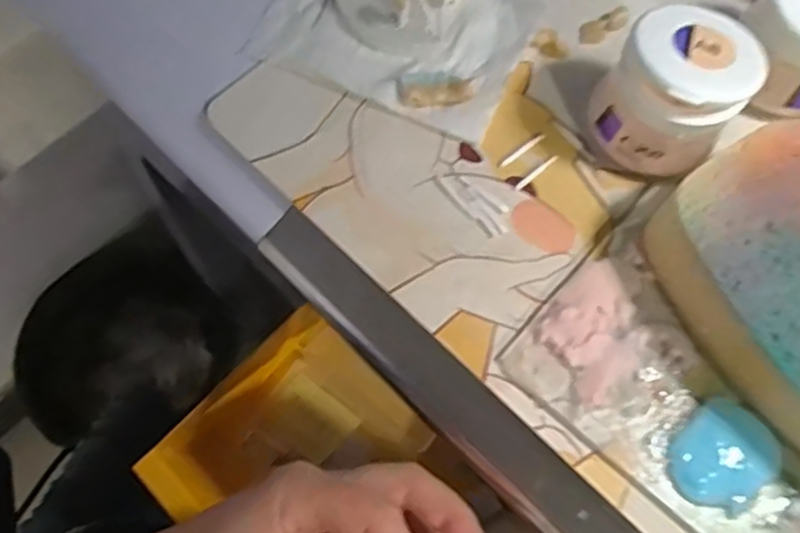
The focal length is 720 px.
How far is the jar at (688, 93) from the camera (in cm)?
29.1
